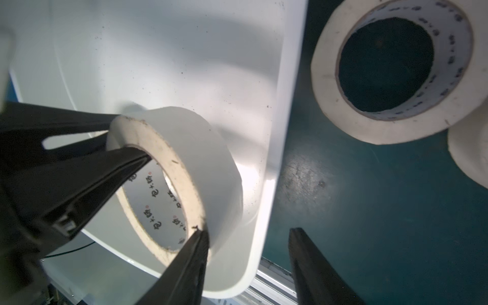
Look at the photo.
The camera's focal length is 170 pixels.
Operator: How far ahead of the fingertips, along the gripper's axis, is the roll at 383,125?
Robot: 71 millimeters.
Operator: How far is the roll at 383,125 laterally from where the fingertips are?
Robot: 115 millimeters to the right.
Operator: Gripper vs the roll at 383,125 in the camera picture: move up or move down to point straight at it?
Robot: Up.
